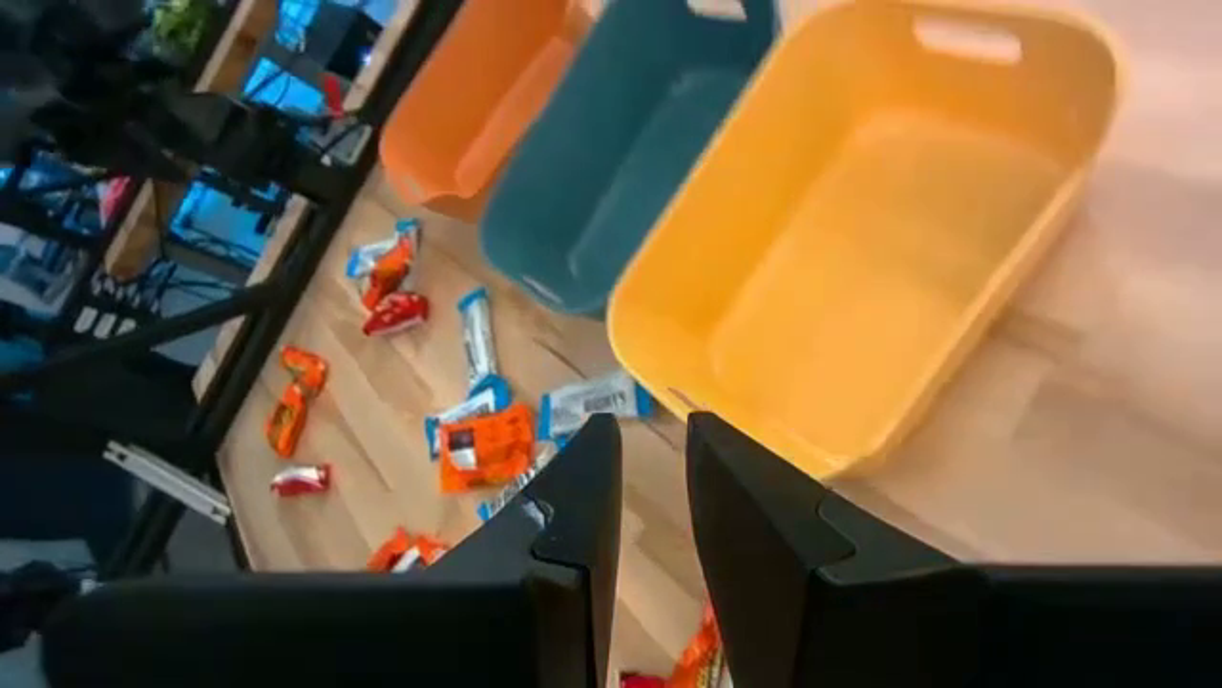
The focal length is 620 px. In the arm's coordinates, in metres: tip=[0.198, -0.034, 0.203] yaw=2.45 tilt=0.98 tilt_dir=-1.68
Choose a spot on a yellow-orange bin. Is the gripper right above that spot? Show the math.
Yellow-orange bin: at (898, 228)
Where the gripper would land: (950, 543)
Offset right in the picture ≈ 0.008 m (measured in the arm's xy plane; from this camera angle, the point appears left of the landing spot)
Offset up in the picture ≈ 0.149 m
Picture right, in the arm's axes = (cos(yaw), sin(yaw)) = (cos(2.45), sin(2.45)) = (-0.770, 0.638)
Picture up, in the arm's axes = (-sin(yaw), cos(yaw)) = (-0.638, -0.770)
Move = offset right × picture right + offset up × picture up = 0.008 × (-0.770, 0.638) + 0.149 × (-0.638, -0.770) = (-0.101, -0.110) m
New position = tip + move = (0.198, -0.034) + (-0.101, -0.110) = (0.097, -0.144) m
Length of the move = √((-0.101)² + (-0.110)²) = 0.149 m
Lined up (within 0.02 m)? 0.149 ≥ 0.02, so no
